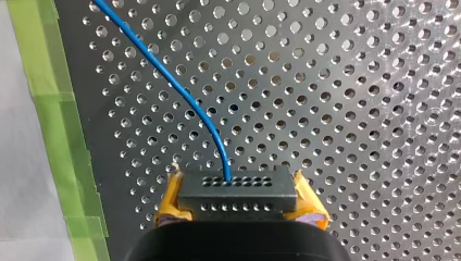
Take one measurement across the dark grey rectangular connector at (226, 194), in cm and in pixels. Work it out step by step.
Physical size ≈ 4.3 cm
Opposite edges: (178, 196), (294, 192)
Apparent size = √((294 - 178)² + (196 - 192)²) = 116 px
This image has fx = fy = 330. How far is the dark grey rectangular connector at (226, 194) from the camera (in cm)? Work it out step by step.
Distance = focal length × physical size / apparent size = 330 × 4.3 / 116 = 12.2 cm
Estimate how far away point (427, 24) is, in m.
0.261
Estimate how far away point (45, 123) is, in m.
0.307
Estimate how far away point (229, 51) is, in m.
0.276
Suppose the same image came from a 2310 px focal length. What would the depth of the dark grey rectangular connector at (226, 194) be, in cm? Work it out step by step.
Distance = focal length × physical size / apparent size = 2310 × 4.3 / 116 = 85.6 cm
